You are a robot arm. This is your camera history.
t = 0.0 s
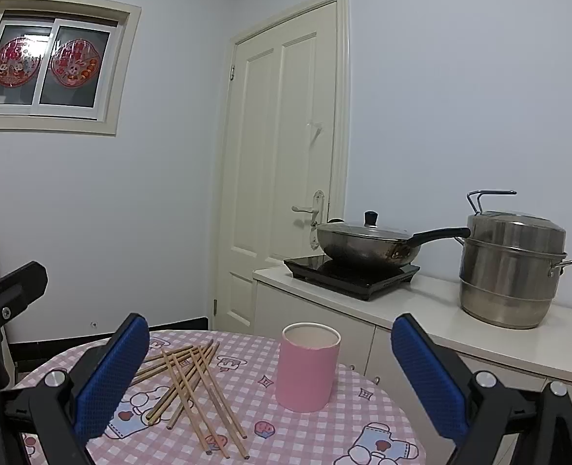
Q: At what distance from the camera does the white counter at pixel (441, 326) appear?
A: The depth is 525 mm.
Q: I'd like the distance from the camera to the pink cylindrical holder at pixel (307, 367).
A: About 350 mm from the camera.
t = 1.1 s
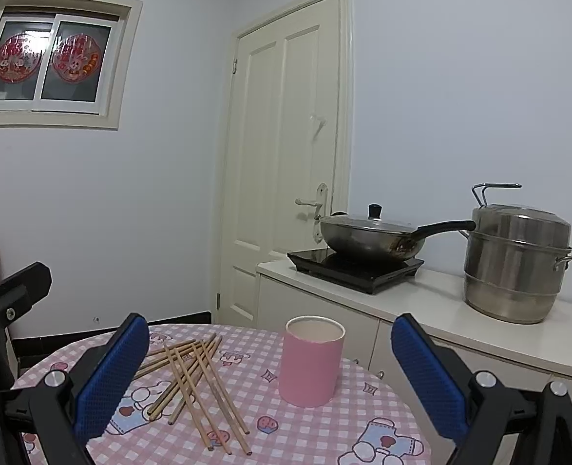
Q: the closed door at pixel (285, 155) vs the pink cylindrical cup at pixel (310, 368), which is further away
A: The closed door lies farther out.
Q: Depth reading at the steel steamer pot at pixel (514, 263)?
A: It's roughly 478 mm from the lens.
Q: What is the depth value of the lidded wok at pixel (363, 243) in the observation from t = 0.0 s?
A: That's 731 mm.
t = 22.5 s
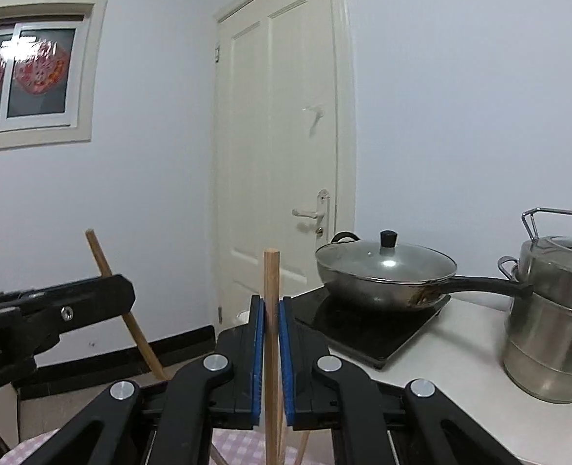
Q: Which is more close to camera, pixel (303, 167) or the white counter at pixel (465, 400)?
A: The white counter at pixel (465, 400).
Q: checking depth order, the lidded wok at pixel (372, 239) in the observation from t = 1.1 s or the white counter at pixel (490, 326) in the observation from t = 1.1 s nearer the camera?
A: That's the white counter.
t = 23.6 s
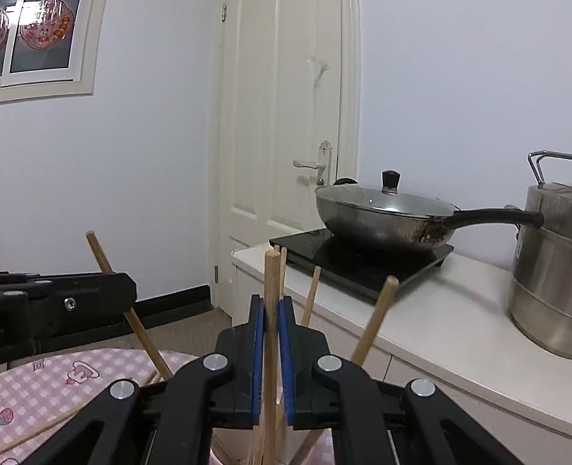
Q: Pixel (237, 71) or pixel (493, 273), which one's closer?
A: Should be pixel (493, 273).
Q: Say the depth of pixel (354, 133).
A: Approximately 910 mm.
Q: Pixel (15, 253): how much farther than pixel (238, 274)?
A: Roughly 410 mm farther from the camera.
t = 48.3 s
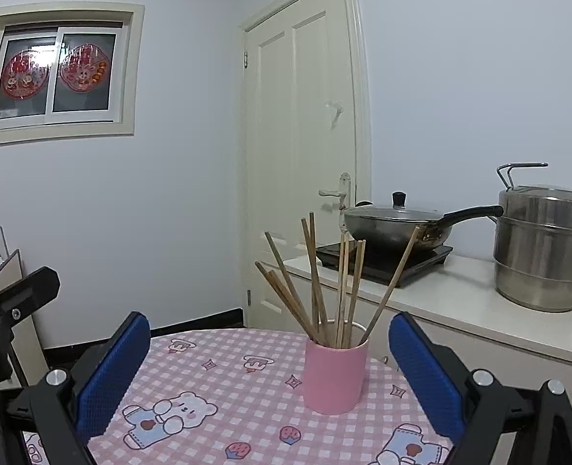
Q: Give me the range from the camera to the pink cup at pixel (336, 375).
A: I'd say 326 mm.
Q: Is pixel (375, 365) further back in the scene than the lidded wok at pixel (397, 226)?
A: No.
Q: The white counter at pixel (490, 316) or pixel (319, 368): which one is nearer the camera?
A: That would be pixel (319, 368).
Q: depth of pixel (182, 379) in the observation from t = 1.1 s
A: 381 mm from the camera.
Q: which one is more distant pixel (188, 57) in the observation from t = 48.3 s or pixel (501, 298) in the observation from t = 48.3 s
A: I think pixel (188, 57) in the observation from t = 48.3 s.
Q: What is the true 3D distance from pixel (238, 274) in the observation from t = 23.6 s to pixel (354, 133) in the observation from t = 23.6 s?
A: approx 588 mm
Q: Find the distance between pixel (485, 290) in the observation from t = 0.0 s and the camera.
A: Its depth is about 536 mm.
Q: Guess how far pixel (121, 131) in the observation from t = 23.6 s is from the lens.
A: Approximately 1282 mm.
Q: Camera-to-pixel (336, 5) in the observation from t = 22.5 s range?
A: Close to 847 mm.
